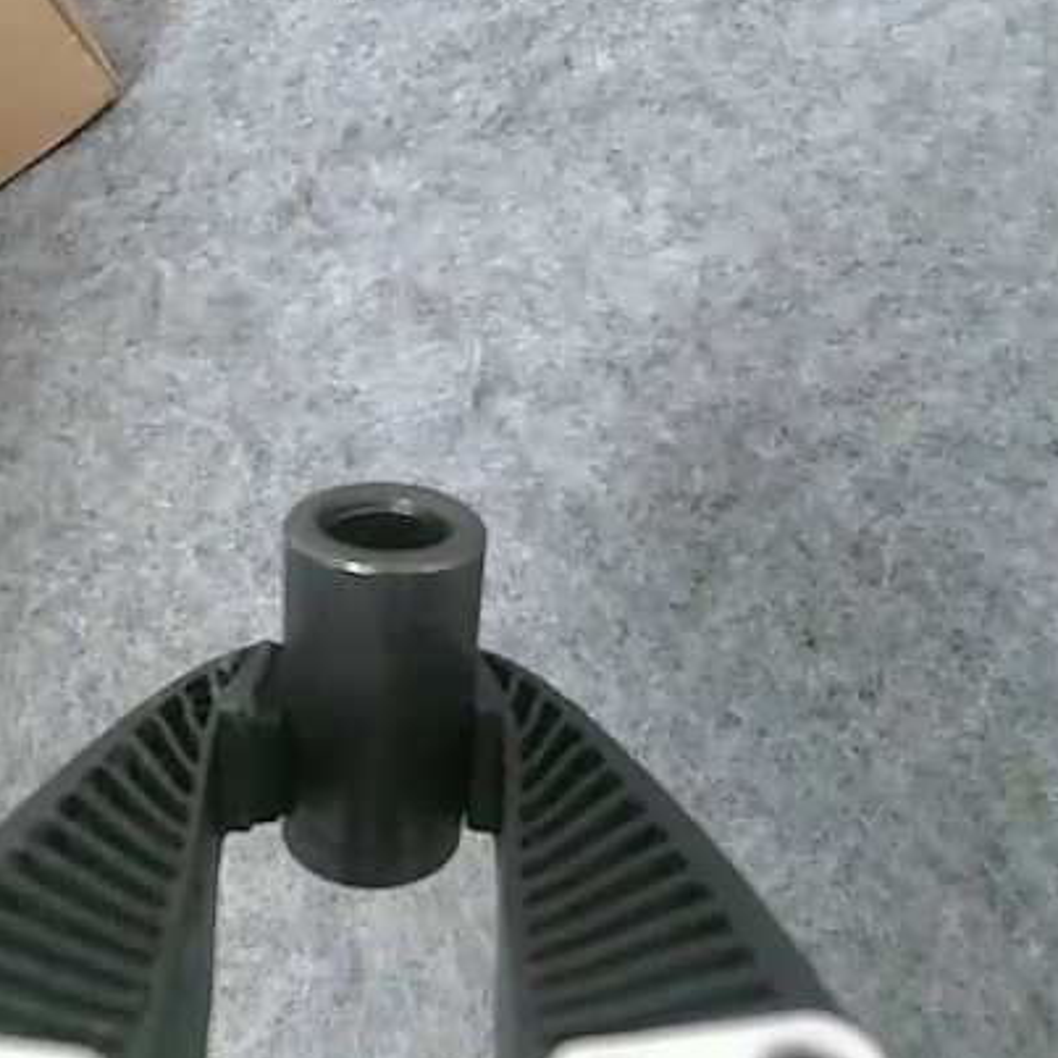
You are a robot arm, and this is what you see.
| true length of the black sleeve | 4.3 cm |
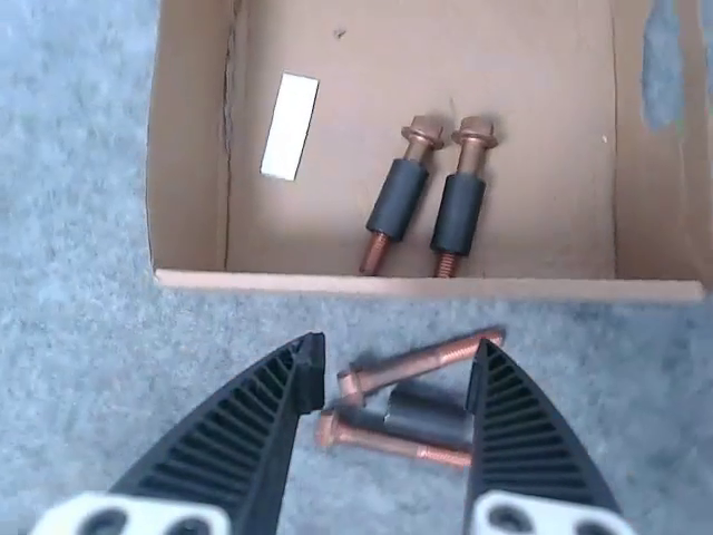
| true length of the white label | 5.1 cm |
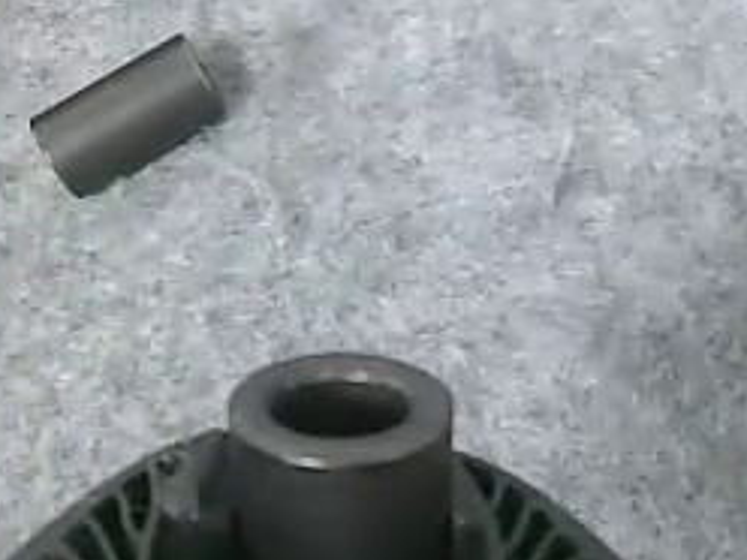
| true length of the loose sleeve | 3.4 cm |
